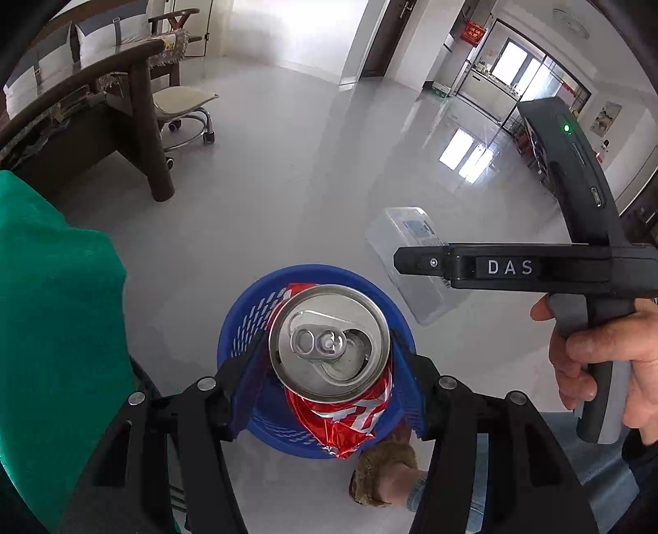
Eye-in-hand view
Input: Camera-to-point at (297,126) range?
A. 56 cm
B. 30 cm
C. 103 cm
Output: C.
Input: Which lies at the greater depth: the point at (257,363) or the point at (351,196)?
A. the point at (257,363)
B. the point at (351,196)
Output: B.
Input: how far away is the point at (297,126) from the point at (125,295)
A. 100 cm
B. 171 cm
Output: A.
Input: Quick one: depth of the point at (517,274)?
A. 8 cm
B. 17 cm
Output: A.
Input: Guess how far the point at (125,295) is from the lens.
A. 21 cm
B. 101 cm
C. 46 cm
Output: C.
Input: Can you tell how far the point at (483,326) is from the camera?
A. 72 cm
B. 34 cm
C. 16 cm
D. 7 cm
Output: A.
Input: What distance separates the point at (465,173) from the camera?
A. 439 cm
B. 133 cm
C. 241 cm
Output: B.
